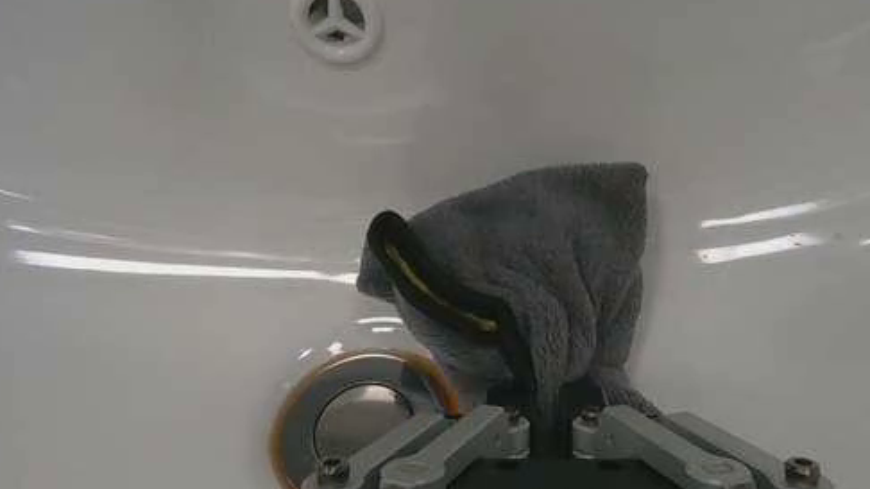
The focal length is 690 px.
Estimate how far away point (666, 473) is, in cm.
13.0
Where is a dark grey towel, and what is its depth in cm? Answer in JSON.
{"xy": [545, 240], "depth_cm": 19.7}
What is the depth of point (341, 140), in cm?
24.1
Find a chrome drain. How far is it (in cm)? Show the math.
Location: (339, 25)
Endpoints: (298, 39), (372, 2)
Apparent size = sqrt((372 - 298)**2 + (39 - 2)**2) = 83 px
Actual size ~ 2.7 cm
Depth = focal length * actual size / apparent size = 690 * 2.7 / 83 = 22.4 cm
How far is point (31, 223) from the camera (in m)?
0.254
